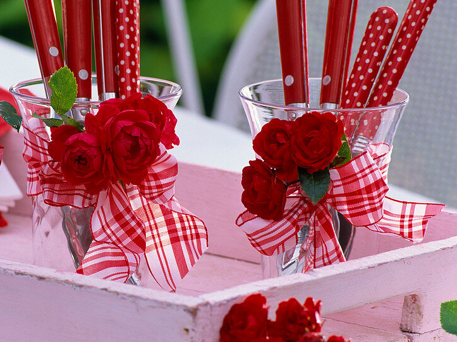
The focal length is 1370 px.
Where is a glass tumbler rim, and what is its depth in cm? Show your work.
Position in the image: (88, 103)
Endpoints: (11, 93), (181, 89)
Apparent span = sqrt((181 - 11)^2 + (93 - 89)^2) = 170 px
Real span ≈ 8.9 cm
Distance = focal length * real span / apparent span = 1370 * 8.9 / 170 = 71.7 cm
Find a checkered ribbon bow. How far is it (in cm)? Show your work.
Position in the image: (348, 202)
Endpoints: (247, 236), (443, 205)
Apparent span = sqrt((443 - 247)^2 + (236 - 205)^2) = 198 px
Real span ≈ 10.2 cm
Distance = focal length * real span / apparent span = 1370 * 10.2 / 198 = 70.6 cm
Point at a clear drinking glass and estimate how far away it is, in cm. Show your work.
Position in the image: (69, 221)
Endpoints: (50, 265), (94, 77)
Apparent span = sqrt((94 - 50)^2 + (265 - 77)^2) = 193 px
Real span ≈ 10.2 cm
Distance = focal length * real span / apparent span = 1370 * 10.2 / 193 = 72.4 cm
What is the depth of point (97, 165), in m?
0.669
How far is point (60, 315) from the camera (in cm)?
64.3
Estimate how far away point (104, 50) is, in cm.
72.3
